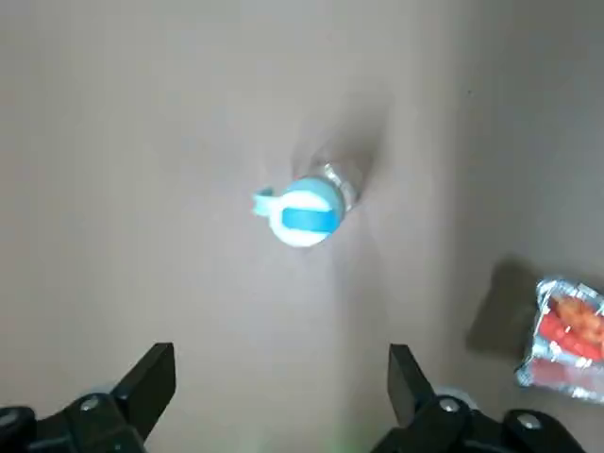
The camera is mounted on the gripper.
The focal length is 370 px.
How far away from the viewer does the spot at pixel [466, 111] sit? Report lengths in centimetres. 47.0 cm.
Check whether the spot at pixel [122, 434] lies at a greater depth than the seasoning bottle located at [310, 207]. Nope.
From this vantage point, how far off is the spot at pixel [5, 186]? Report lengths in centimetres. 63.5 cm.
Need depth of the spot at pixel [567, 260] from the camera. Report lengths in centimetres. 49.1 cm.
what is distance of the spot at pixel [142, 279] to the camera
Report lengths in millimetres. 629 mm.
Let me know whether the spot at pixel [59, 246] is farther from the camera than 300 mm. Yep.
